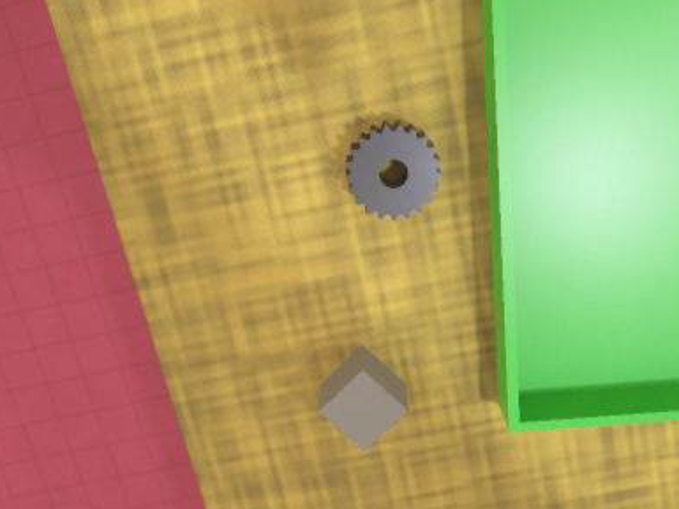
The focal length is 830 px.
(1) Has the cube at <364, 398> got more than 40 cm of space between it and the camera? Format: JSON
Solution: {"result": false}
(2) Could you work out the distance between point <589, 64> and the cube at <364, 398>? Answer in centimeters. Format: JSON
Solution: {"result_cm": 14.0}
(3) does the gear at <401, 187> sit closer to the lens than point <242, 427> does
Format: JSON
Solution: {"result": true}
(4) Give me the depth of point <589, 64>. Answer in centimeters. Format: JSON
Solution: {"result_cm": 28.2}
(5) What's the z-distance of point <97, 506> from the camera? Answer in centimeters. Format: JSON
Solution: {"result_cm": 120.1}
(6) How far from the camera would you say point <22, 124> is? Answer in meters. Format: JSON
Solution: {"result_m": 1.042}
